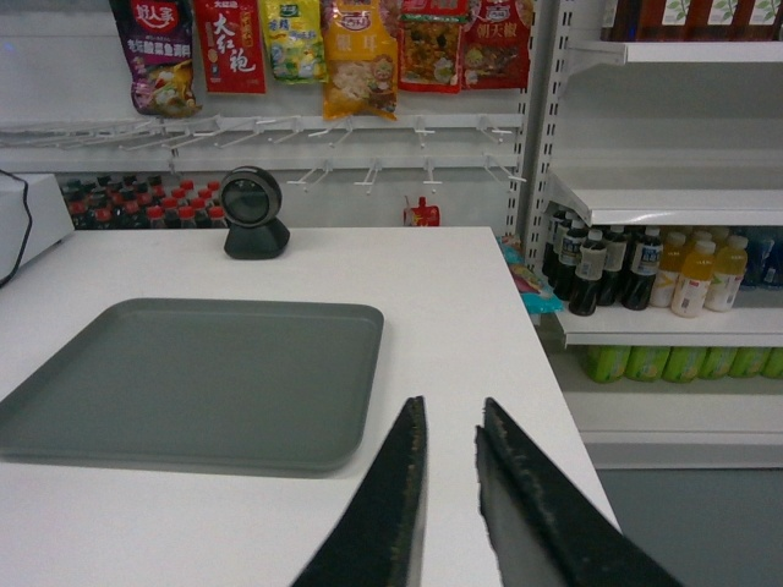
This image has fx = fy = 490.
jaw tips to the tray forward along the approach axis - 30.5 cm
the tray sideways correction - 17.5 cm to the left
